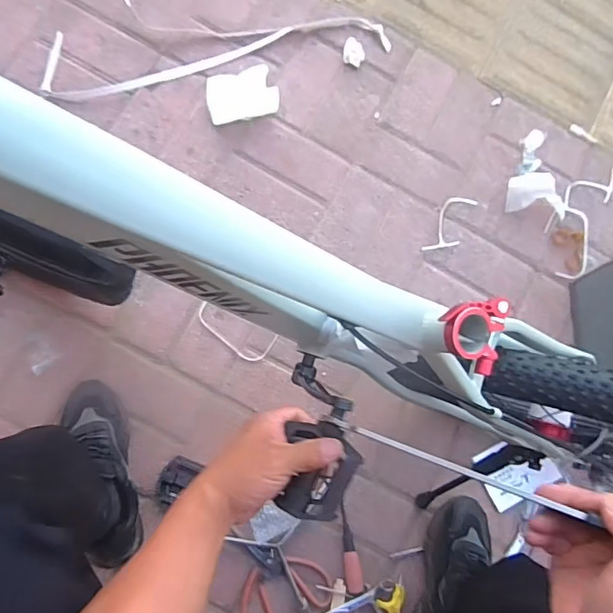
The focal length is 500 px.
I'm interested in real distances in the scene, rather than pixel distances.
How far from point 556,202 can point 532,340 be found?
608 mm

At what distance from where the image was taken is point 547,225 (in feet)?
3.352

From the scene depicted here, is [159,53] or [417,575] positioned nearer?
[417,575]

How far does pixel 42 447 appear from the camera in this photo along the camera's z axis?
0.536 m

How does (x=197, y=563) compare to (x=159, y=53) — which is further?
(x=159, y=53)

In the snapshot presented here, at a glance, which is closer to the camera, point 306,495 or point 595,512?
point 595,512

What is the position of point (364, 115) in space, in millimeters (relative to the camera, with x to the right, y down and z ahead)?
(105, -344, 1027)

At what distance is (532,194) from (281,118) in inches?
19.14

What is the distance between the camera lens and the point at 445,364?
1.482 feet

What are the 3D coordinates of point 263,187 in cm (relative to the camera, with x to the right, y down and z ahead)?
(-8.0, -20.2, 94.4)

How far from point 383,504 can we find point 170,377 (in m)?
0.418

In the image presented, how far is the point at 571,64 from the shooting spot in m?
1.147

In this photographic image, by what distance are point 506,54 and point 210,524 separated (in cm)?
109.9

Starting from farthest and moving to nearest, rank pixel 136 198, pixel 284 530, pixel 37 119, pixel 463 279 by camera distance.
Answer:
1. pixel 463 279
2. pixel 284 530
3. pixel 136 198
4. pixel 37 119

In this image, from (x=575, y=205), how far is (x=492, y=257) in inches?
8.27

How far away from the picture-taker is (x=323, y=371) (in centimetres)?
86.2

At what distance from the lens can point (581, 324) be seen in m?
0.955

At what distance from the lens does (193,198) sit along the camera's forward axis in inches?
12.47

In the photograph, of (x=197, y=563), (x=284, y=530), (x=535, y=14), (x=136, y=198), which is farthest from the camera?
(x=535, y=14)

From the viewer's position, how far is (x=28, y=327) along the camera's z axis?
792 mm

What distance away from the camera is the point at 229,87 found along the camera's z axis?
0.964m

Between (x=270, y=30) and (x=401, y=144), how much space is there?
0.329m

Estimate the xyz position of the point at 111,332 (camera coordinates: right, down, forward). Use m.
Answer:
(-0.326, 0.047, 0.817)
